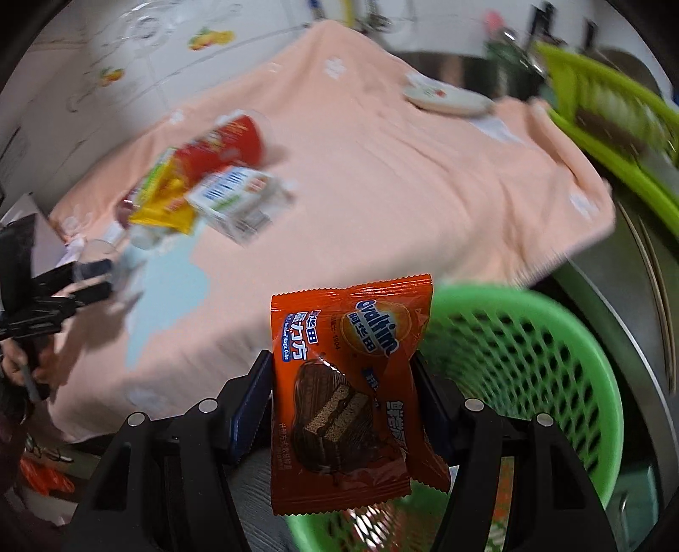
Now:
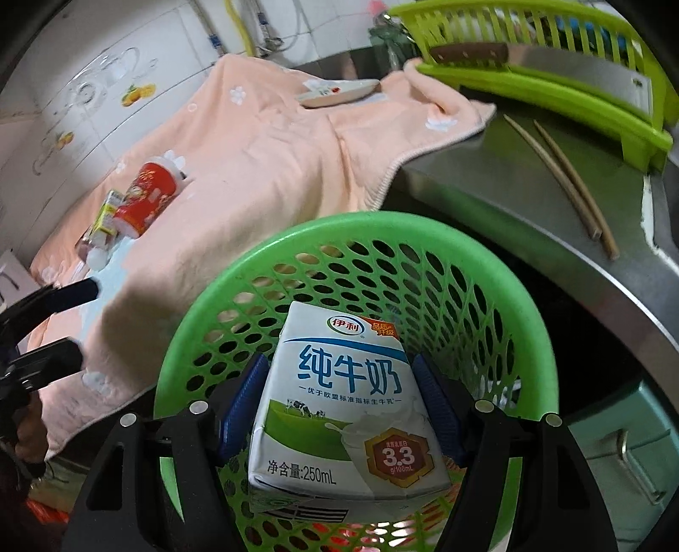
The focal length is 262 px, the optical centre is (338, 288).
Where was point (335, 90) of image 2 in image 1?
[440, 94]
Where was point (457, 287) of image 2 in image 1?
[572, 378]
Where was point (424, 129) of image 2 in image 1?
[571, 207]
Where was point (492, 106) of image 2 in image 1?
[608, 186]
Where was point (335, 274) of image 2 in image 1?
[470, 333]
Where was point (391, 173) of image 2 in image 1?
[555, 259]
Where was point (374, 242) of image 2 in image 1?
[520, 318]
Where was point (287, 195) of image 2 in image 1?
[451, 243]
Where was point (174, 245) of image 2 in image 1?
[301, 268]
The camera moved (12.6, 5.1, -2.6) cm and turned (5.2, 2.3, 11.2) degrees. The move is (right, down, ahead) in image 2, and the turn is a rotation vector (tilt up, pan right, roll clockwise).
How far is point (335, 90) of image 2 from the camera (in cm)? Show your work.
Match in image 1: (440, 94)
Lens distortion: too large to triangulate
Depth ≈ 48.3 cm
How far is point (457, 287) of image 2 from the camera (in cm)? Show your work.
Match in image 1: (572, 378)
Lens distortion: too large to triangulate
Depth ≈ 17.9 cm
